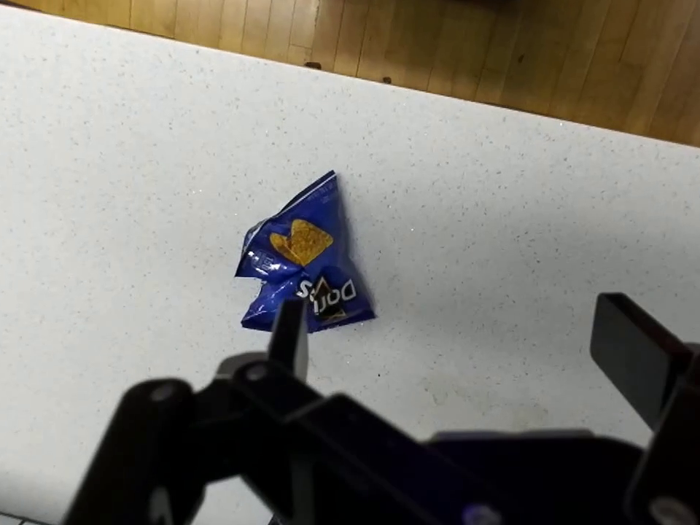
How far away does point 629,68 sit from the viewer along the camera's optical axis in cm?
126.8

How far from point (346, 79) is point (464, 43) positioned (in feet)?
3.068

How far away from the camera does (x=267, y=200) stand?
52.3cm

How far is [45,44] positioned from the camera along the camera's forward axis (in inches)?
19.79

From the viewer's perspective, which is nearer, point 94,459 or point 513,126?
point 94,459

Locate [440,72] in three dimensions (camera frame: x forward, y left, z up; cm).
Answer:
(132.1, -22.4, 46.9)

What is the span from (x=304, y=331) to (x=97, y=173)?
47.4 cm

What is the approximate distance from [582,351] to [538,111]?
945 mm

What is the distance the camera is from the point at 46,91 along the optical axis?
1.696 feet

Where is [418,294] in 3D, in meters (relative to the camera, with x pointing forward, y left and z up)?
(0.535, -0.068, -0.033)

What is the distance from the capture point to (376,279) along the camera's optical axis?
535mm

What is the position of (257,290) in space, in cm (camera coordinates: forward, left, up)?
(55.4, 9.5, -2.9)

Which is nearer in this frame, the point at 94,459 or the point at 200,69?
the point at 94,459

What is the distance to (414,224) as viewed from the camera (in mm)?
512

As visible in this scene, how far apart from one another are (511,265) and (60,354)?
0.509 meters

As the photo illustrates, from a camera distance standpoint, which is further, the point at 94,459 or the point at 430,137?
the point at 430,137

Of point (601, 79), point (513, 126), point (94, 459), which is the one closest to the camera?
point (94, 459)

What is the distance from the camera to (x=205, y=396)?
4.55 inches

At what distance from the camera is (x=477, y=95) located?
1326mm

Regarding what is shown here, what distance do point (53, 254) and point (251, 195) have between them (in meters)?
0.233

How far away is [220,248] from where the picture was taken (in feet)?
1.790

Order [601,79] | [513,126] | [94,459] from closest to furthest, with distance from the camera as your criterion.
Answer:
1. [94,459]
2. [513,126]
3. [601,79]
